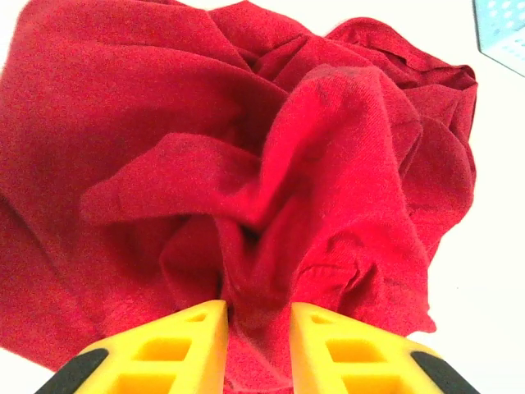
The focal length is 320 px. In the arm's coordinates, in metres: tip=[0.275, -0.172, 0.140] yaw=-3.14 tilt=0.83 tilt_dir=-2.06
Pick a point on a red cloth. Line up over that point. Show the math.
Red cloth: pixel (356, 166)
Where the gripper would land: (259, 317)
Offset right in the image ≈ 0.014 m
Offset up in the image ≈ 0.040 m
Image right, in the arm's axes = (cos(yaw), sin(yaw)) = (cos(-3.14), sin(-3.14)) = (-1.000, -0.002)
Image up, in the arm's axes = (-sin(yaw), cos(yaw)) = (0.002, -1.000)
Move = offset right × image right + offset up × image up = 0.014 × (-1.000, -0.002) + 0.040 × (0.002, -1.000) = (-0.014, -0.040) m
New position = tip + move = (0.275, -0.172) + (-0.014, -0.040) = (0.261, -0.212) m
Length of the move = √((-0.014)² + (-0.040)²) = 0.042 m
Already lined up (within 0.02 m)? 0.042 ≥ 0.02, so no
